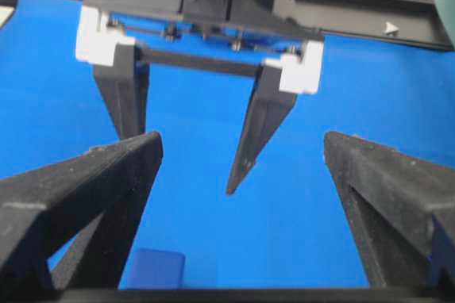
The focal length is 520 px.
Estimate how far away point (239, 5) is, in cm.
27.2
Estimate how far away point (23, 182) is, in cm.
10.2
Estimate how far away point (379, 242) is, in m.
0.13
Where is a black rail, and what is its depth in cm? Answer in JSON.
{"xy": [374, 22], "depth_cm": 87.1}
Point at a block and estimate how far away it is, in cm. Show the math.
Position in the image: (156, 268)
Edges: (130, 267), (183, 273)
Size in pixels = √((183 - 130)² + (273 - 267)²) = 53 px
Real size ≈ 3.8 cm
Depth = focal length × real size / size in pixels = 520 × 3.8 / 53 = 37.3 cm
